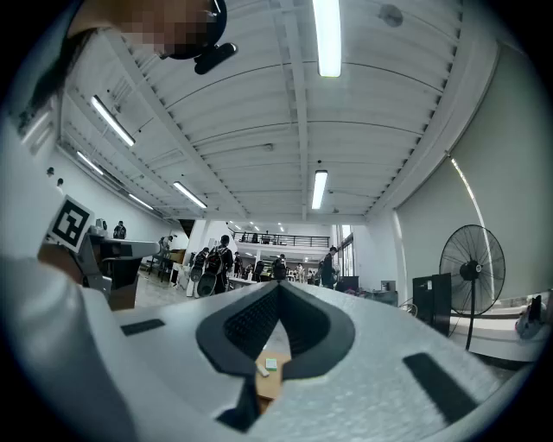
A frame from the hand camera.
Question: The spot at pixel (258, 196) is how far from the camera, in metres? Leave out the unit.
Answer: 3.28

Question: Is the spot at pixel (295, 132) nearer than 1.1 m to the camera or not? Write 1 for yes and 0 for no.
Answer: 0

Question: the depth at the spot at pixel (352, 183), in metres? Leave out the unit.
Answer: 2.43

